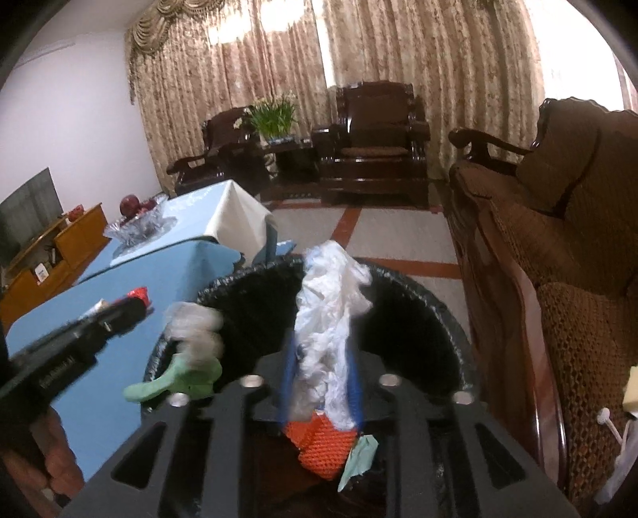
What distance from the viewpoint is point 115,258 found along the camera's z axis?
56.9 centimetres

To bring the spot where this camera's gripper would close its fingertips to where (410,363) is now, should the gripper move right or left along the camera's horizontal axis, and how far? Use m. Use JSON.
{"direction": "right", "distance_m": 0.113}

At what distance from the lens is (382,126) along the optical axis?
179.5 cm

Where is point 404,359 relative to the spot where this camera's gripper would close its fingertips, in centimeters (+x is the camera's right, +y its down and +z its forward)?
(10.8, 7.5, 15.6)

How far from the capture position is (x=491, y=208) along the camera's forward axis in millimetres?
715

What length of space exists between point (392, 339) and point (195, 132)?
3438 millimetres

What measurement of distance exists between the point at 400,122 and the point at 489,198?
136.3 cm

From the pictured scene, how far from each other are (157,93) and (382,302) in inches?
160.66

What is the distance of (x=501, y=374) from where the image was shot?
1.383 ft

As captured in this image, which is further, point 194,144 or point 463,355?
point 194,144

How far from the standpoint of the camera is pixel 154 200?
66.0 centimetres

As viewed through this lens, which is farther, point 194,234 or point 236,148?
point 236,148

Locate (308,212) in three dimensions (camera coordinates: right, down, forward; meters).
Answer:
(-0.083, -0.436, 1.786)

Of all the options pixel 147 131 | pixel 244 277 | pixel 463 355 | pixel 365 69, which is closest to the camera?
pixel 463 355

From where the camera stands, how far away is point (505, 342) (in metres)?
0.445

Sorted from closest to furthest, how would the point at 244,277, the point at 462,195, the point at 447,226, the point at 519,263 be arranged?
the point at 244,277
the point at 519,263
the point at 462,195
the point at 447,226

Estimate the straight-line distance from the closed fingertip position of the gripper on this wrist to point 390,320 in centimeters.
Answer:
19.0

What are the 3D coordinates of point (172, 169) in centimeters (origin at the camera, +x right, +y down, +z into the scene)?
(-151.7, -106.0, 203.8)

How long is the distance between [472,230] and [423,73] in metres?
1.794

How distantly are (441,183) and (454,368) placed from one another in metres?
2.273

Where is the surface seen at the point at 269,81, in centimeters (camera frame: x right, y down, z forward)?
(-52.0, -198.3, 194.5)

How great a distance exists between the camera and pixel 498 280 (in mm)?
554

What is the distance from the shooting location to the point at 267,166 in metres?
2.344

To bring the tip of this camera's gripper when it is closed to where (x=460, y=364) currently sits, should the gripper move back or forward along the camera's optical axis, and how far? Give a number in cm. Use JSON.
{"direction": "forward", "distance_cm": 5.5}

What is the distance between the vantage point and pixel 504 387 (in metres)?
0.390

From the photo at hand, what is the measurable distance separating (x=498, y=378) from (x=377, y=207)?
146.2 centimetres

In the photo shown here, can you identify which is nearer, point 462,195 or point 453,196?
point 462,195
